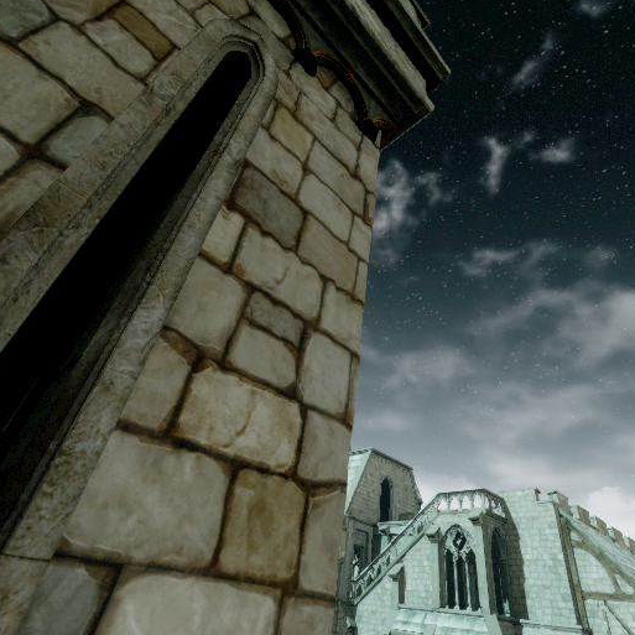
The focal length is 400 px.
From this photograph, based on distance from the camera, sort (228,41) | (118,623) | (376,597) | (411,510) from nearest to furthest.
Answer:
(118,623)
(228,41)
(376,597)
(411,510)

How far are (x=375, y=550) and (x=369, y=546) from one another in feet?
1.92

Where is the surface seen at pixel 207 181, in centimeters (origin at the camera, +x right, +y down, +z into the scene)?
(-38, -48, 139)

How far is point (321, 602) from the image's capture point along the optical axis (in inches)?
44.9

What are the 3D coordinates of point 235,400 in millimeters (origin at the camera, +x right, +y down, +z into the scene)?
(-231, 236, 1176)

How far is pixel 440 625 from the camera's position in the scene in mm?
23425

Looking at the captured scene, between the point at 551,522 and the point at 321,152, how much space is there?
98.4ft

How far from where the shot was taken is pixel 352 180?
84.2 inches

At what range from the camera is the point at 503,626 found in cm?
2233

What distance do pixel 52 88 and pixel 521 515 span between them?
1246 inches

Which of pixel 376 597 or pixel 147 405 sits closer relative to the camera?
pixel 147 405

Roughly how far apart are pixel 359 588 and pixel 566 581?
15.1 metres

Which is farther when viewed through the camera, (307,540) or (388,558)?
(388,558)

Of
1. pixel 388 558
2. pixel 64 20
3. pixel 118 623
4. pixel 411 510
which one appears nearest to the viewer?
pixel 118 623

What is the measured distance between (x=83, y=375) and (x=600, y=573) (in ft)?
99.5

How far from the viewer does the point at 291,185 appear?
173cm

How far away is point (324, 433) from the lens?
1.36 m

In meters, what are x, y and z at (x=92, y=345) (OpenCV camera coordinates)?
(-0.54, 0.07, 1.01)

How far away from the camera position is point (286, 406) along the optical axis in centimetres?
129

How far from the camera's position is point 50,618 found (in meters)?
0.77

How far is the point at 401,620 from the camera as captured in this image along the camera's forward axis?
25.2 m

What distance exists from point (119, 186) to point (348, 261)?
0.98 meters
